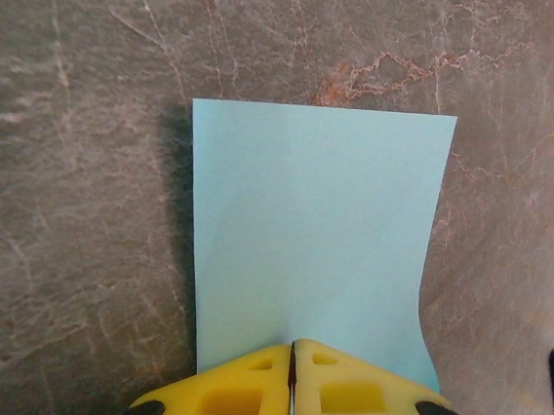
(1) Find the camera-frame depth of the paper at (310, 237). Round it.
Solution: 10 centimeters
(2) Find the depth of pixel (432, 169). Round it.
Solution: 14 centimeters
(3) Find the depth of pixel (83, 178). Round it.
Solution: 6 centimeters
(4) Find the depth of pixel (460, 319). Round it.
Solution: 18 centimeters
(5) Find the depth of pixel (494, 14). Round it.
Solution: 17 centimeters
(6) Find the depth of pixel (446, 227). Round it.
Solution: 16 centimeters
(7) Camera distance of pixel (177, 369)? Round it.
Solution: 8 centimeters
